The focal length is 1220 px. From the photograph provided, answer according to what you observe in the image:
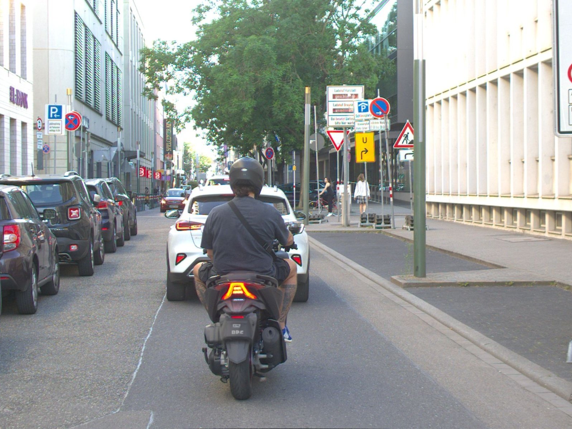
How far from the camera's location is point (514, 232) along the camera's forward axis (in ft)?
100

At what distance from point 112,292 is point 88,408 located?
28.2ft

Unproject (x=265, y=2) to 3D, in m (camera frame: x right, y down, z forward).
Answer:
(-1.06, -10.64, 61.88)

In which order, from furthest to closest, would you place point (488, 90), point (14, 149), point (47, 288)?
point (14, 149) → point (488, 90) → point (47, 288)

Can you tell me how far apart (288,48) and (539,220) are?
32534 mm

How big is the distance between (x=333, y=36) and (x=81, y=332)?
45286 mm

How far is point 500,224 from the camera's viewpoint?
108ft

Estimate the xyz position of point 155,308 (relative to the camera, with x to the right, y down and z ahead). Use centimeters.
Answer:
(-158, 113, 1484)

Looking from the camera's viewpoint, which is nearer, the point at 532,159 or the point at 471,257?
the point at 471,257

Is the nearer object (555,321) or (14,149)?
(555,321)

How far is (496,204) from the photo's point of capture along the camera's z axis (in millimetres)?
32936

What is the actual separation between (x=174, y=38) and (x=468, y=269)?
43.3 meters

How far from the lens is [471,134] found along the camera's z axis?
36267mm

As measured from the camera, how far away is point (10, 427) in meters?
7.73

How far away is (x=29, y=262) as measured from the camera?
45.3ft

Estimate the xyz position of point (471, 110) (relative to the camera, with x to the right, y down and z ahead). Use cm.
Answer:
(547, -306, 3623)

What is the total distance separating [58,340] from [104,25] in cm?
5762

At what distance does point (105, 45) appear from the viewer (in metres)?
68.7

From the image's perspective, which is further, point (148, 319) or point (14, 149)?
point (14, 149)

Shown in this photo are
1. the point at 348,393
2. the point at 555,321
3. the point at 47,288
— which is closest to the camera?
the point at 348,393

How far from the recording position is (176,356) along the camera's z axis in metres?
10.8

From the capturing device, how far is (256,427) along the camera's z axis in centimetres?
782

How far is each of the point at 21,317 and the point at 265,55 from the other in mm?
41473
